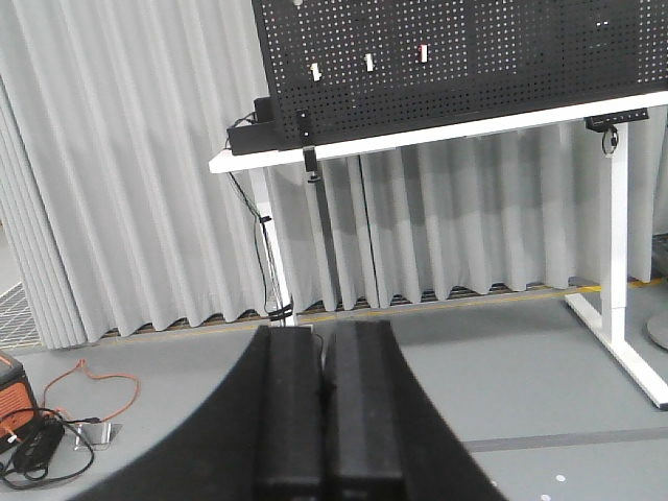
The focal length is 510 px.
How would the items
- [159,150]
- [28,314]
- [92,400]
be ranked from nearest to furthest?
[92,400], [159,150], [28,314]

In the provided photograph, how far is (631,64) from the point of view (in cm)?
117.8

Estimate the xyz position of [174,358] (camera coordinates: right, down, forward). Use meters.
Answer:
(-0.580, 0.517, 2.007)

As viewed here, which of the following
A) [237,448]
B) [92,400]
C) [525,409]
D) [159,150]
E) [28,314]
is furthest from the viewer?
[28,314]

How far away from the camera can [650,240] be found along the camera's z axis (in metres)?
1.957

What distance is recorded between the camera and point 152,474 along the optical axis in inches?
2.57

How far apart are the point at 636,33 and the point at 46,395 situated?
2169 mm

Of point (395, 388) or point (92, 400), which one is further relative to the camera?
point (92, 400)

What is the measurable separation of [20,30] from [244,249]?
115.0cm

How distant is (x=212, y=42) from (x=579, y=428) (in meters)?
1.688

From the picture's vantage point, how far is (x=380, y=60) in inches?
46.95

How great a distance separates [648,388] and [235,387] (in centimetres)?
166.8

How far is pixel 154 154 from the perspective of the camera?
2027mm

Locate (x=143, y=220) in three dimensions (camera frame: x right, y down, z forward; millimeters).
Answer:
(-744, -24, 2125)

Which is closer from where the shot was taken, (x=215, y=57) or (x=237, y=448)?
(x=237, y=448)

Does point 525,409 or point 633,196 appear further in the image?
point 633,196

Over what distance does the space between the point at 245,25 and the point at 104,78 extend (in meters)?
0.581

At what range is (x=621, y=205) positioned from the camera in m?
1.504

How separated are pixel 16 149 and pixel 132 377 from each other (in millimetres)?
961

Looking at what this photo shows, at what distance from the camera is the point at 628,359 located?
1.557 meters

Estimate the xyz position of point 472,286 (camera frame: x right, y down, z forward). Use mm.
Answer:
(616, 248, 2115)

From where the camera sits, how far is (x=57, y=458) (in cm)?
151.8

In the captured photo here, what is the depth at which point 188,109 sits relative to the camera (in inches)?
76.92
